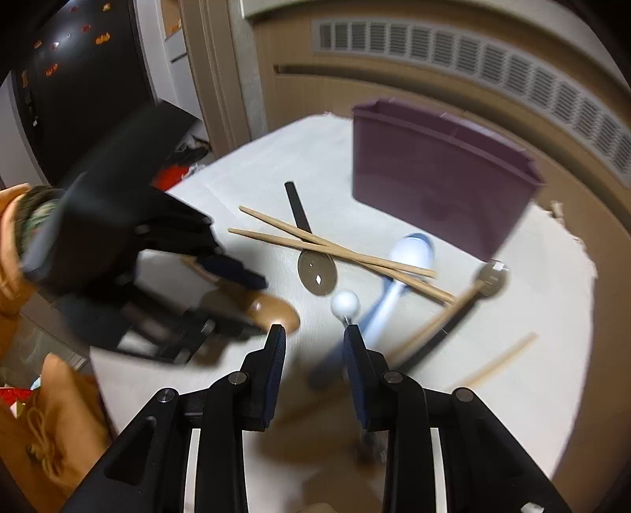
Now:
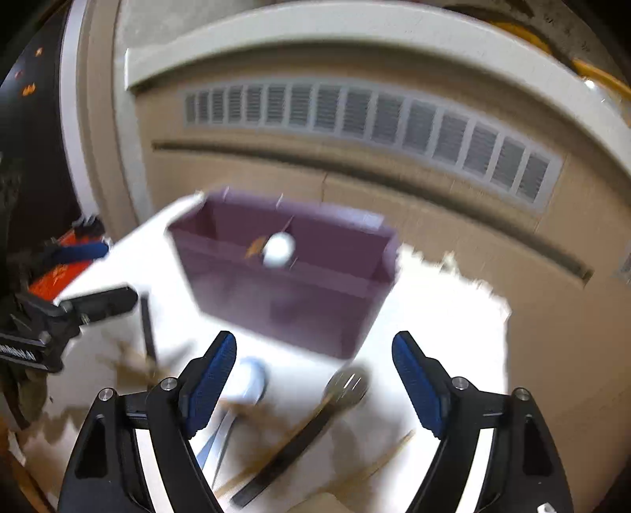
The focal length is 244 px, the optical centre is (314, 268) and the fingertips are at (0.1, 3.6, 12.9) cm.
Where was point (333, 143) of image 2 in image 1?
[472, 83]
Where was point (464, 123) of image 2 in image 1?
[575, 94]
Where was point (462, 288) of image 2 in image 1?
[564, 238]
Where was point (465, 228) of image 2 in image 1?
[571, 184]
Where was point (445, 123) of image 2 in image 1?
[562, 89]
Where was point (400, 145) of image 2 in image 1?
[528, 97]
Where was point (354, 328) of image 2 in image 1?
[498, 233]
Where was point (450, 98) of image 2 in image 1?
[565, 71]
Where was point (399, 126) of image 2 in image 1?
[527, 82]
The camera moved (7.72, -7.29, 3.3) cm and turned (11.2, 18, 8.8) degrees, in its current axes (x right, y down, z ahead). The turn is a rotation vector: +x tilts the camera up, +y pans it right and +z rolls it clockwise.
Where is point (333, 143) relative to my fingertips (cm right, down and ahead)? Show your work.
Same point in image 1: (472, 83)
Lens distortion: too large to triangulate
Depth by eye ≈ 27.9 cm
Right of the camera ≈ 2.4 cm
Down from the camera ≈ -15.9 cm
Offset = (right, down, depth) - fingertips = (2.4, -15.9, 27.9) - (0.1, 3.6, 12.9) = (2.3, -19.5, 15.0) cm
Between the fingers? no
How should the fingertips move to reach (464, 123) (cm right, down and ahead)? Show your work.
Same point in image 1: (575, 94)
Lens distortion: too large to triangulate
Depth by eye ≈ 19.3 cm
Right of the camera ≈ 16.4 cm
Down from the camera ≈ -15.8 cm
Offset = (right, down, depth) - fingertips = (16.4, -15.8, 19.3) - (0.1, 3.6, 12.9) = (16.3, -19.4, 6.4) cm
Between the fingers? no
